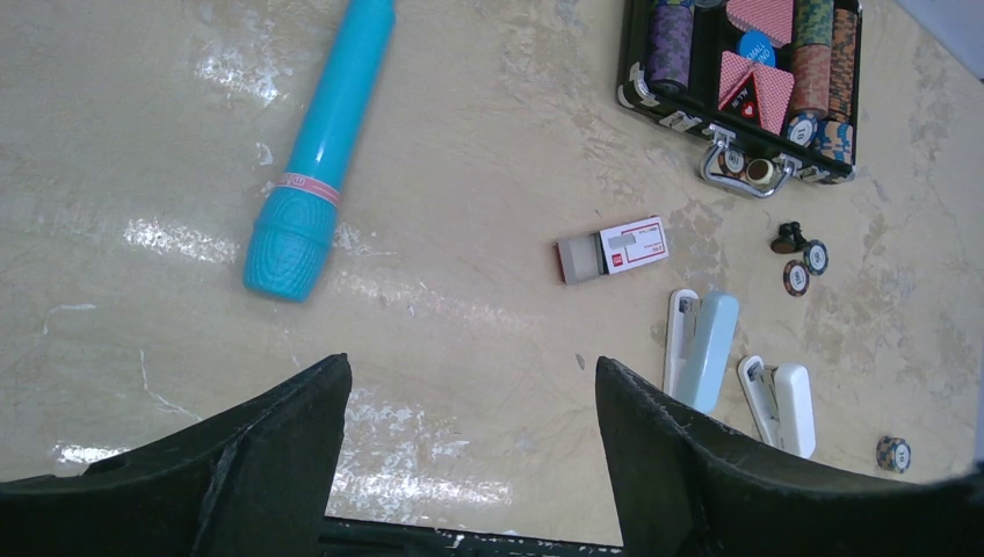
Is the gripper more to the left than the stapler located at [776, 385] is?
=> Yes
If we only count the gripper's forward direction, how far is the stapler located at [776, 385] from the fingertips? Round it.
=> ~15 centimetres
